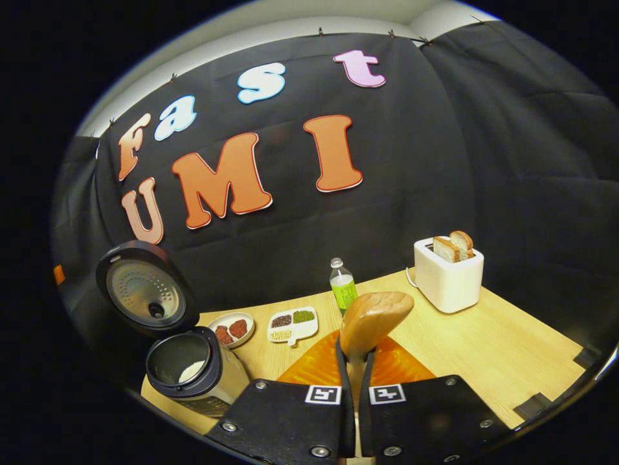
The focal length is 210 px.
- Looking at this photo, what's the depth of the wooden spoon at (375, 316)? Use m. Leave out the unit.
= 0.091
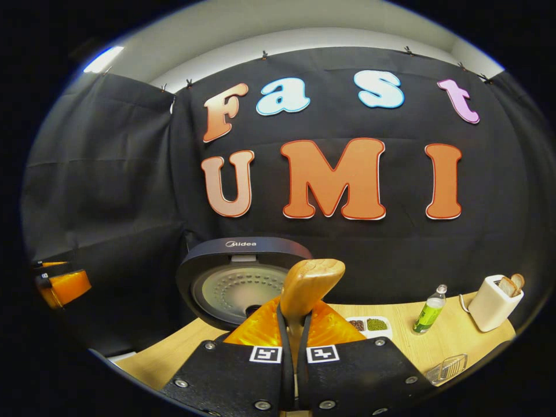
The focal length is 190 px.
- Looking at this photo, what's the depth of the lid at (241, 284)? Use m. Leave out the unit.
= 0.258
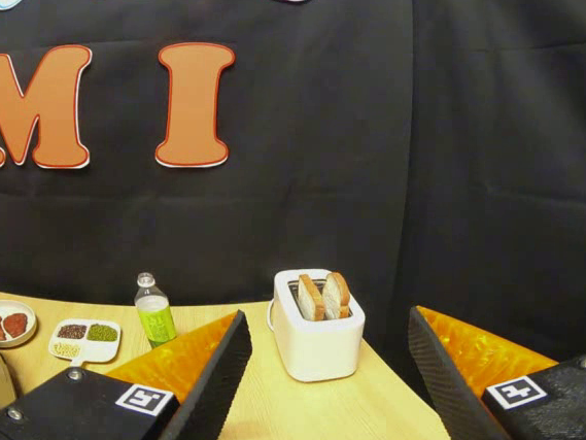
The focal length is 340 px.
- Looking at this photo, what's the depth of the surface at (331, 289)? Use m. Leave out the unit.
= 0.498
